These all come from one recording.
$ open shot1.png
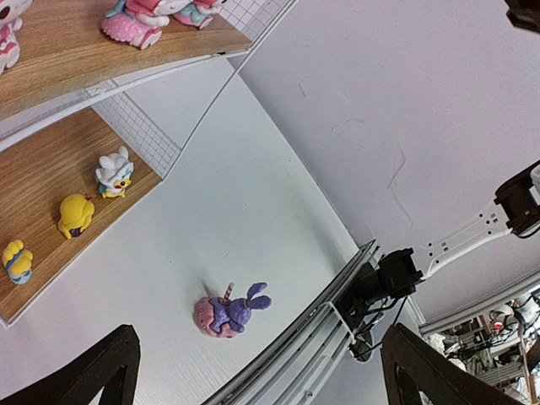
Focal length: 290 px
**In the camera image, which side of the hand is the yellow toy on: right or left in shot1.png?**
left

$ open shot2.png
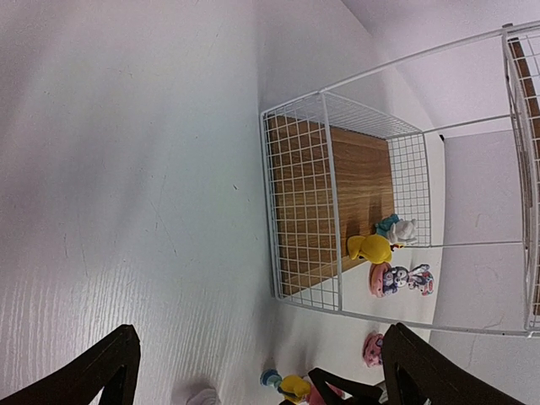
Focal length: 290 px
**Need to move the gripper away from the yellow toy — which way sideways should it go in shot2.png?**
left

